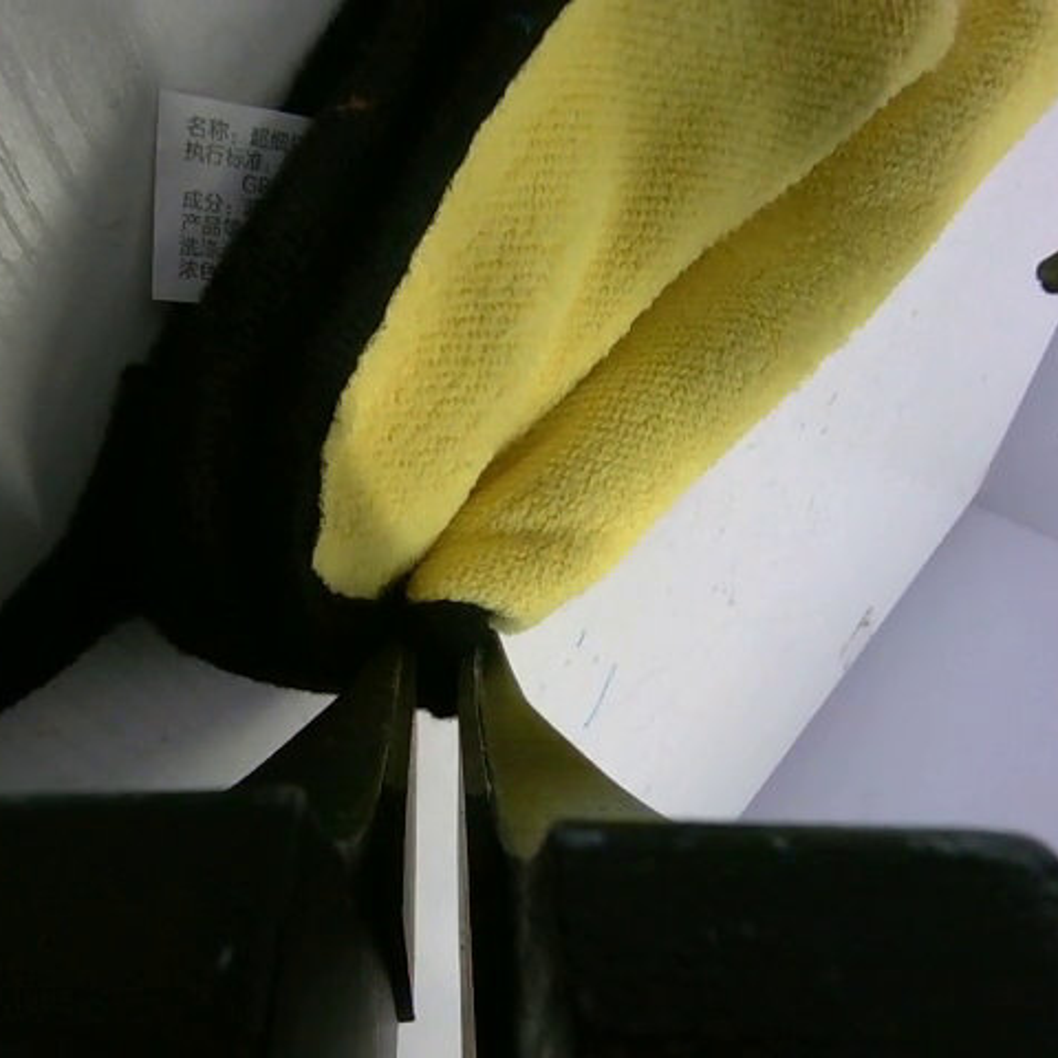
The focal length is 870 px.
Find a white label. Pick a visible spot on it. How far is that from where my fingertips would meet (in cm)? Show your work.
Where the fingertips would meet: pixel (435, 647), depth ≈ 14.9 cm
White label: pixel (221, 153), depth ≈ 9.0 cm
Forward = object depth − fingertip depth = 9.0 − 14.9 = -5.9 cm
Right of the fingertips ≈ -2.2 cm
Down from the fingertips ≈ -5.9 cm
Distance = √(forward² + right² + down²) = √((-5.9)² + (-2.2)² + (-5.9)²) = 8.6 cm
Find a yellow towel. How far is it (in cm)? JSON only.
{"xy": [702, 181], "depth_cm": 11.6}
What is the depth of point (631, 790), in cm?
36.5
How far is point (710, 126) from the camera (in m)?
0.11
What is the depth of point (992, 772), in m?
0.70
